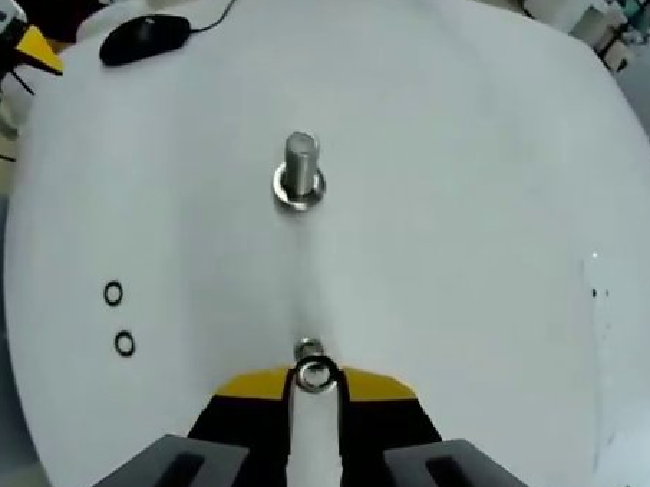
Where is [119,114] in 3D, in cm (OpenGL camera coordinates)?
(-18.9, 12.0, -21.8)

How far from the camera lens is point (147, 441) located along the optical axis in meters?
0.156

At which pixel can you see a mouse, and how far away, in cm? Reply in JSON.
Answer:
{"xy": [147, 35], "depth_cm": 21.9}

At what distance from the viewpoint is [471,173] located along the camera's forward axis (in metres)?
0.246

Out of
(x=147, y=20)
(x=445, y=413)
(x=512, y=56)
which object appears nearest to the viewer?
(x=445, y=413)

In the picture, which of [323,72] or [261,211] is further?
[323,72]

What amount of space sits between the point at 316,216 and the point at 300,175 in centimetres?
4.7

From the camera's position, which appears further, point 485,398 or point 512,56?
point 512,56

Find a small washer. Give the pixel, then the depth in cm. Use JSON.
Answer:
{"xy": [314, 379], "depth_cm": 12.7}

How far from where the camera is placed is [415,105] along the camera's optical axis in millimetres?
258

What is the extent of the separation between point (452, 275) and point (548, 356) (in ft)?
0.451

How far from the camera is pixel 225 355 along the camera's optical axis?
0.183 metres

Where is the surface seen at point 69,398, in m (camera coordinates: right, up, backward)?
(-0.196, -0.125, -0.151)

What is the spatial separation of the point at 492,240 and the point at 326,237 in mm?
143

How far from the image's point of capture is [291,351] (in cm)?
18.9

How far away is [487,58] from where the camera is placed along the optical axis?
30.6cm

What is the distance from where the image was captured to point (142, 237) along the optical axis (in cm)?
19.4

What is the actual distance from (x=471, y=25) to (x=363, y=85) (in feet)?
0.869

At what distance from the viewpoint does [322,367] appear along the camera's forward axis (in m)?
0.126
